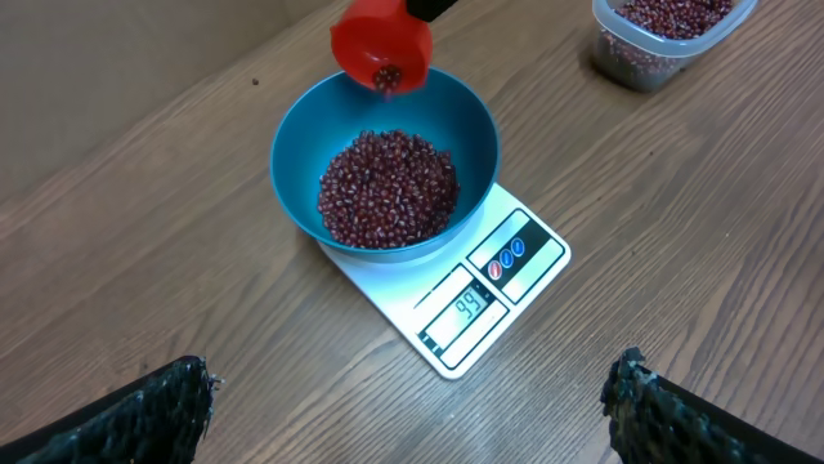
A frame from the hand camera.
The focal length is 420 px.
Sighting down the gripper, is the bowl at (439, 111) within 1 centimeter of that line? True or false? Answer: False
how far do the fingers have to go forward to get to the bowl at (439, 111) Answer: 11.6 inches.
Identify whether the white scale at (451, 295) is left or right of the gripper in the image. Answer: Pretty sure it's right.
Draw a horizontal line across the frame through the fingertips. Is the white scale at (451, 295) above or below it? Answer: The white scale at (451, 295) appears above the fingertips in the frame.
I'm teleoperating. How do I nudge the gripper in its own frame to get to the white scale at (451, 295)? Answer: It's 1.2 inches to the right, 4.8 inches down and 8.2 inches forward in the gripper's frame.
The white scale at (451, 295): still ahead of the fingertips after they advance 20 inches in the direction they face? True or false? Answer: False
